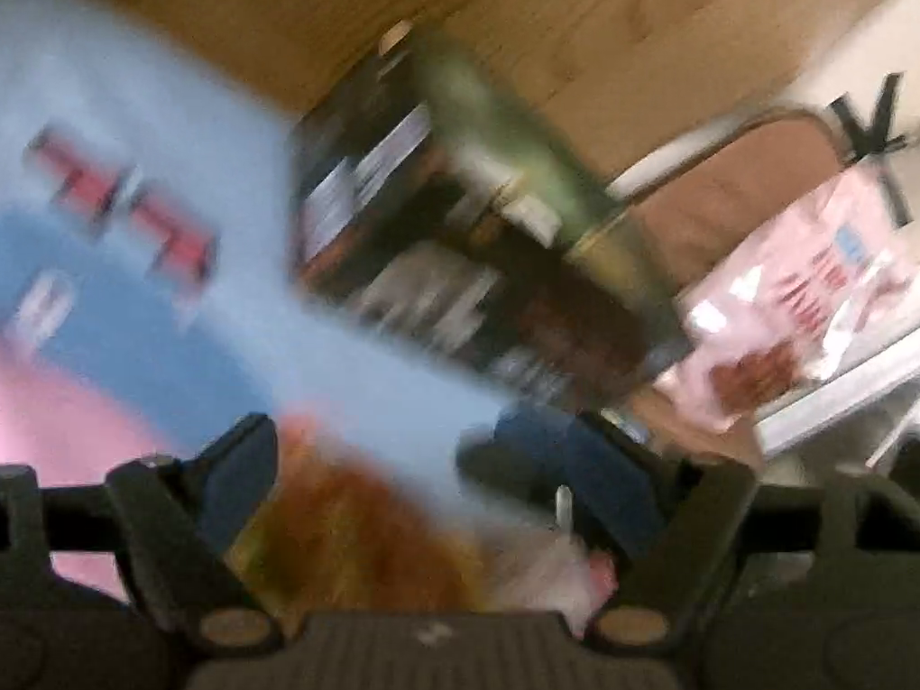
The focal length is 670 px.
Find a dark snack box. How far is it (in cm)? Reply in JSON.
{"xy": [449, 217], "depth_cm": 23.8}
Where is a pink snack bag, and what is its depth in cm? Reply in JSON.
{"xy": [775, 319], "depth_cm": 43.6}
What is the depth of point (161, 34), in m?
0.288
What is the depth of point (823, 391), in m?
0.684
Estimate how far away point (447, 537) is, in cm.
21.6
